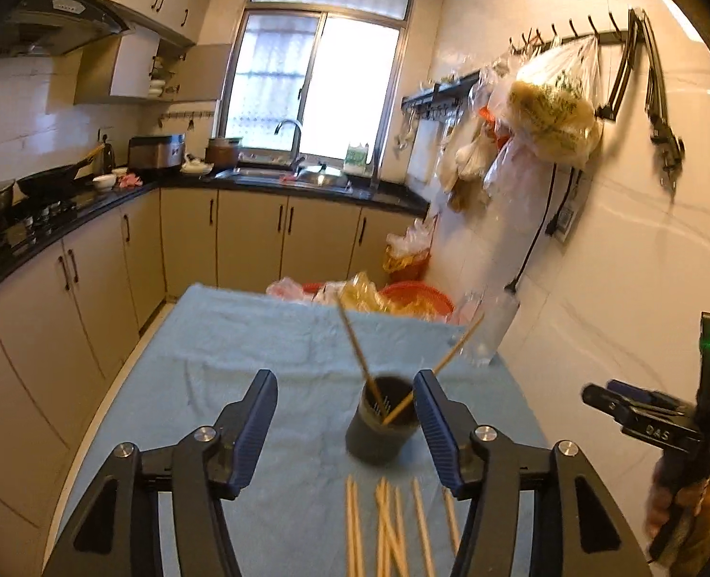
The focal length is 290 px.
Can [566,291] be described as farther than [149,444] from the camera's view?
Yes

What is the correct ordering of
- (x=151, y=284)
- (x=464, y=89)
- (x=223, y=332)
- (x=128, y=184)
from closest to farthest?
(x=223, y=332) < (x=464, y=89) < (x=128, y=184) < (x=151, y=284)

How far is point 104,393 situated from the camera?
2.942 ft

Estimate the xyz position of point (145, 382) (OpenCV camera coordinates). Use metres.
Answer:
(-0.308, 0.136, 0.337)

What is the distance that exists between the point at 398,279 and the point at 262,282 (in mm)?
745

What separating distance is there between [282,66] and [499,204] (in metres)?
1.803

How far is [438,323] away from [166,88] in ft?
7.122

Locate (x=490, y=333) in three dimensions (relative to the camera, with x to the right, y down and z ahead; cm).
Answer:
(26.9, 8.7, 53.4)

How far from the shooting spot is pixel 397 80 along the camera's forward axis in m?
1.581

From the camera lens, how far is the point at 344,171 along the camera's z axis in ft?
6.125

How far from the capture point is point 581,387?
0.459 metres

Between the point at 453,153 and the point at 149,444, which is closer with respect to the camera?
the point at 149,444

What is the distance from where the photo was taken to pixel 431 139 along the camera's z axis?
1.416m

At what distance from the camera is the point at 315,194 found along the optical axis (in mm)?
1387

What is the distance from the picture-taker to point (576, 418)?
0.446 m

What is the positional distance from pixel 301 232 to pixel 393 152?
2.835ft

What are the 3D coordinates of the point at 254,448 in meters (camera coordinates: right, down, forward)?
(-0.032, 0.051, 0.080)

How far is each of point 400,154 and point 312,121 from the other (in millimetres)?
631

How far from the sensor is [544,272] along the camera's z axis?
25.01 inches

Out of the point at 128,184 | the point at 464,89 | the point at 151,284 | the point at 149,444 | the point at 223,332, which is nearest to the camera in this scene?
the point at 149,444

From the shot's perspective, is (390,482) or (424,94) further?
(424,94)

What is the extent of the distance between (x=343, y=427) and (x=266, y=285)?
133.1cm

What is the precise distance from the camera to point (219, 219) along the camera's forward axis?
137.9 centimetres
